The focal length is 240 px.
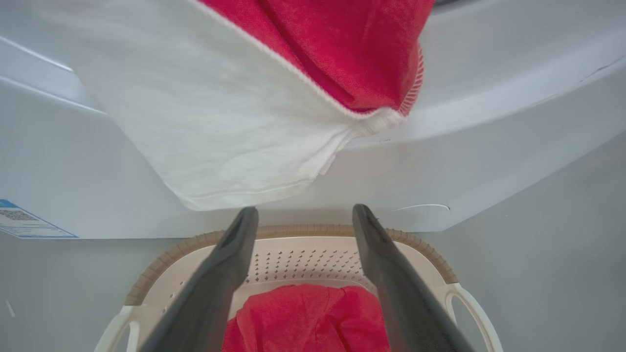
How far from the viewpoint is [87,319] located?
0.257 meters

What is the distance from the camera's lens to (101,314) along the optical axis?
263 millimetres

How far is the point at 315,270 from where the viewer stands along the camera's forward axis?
0.323 metres

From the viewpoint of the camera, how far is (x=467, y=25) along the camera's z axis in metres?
0.120

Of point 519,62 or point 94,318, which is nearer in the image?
point 519,62

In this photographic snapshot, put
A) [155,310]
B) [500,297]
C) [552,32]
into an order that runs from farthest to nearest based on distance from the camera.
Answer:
[500,297]
[155,310]
[552,32]

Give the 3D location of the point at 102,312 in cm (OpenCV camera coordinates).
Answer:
(-24.8, 14.7, 26.4)

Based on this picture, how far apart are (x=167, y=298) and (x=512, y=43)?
0.311m

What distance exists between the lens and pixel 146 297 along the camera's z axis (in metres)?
0.184

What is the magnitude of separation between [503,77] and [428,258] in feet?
0.584

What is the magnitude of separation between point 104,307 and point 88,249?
7.8cm

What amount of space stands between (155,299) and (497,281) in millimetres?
527

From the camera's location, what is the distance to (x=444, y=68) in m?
0.141

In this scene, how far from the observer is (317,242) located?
281 mm

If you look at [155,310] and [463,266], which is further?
[463,266]

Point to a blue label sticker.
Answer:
(25,220)

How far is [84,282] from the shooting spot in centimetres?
27.3

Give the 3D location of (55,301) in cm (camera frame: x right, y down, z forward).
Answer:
(-30.1, 13.4, 25.6)
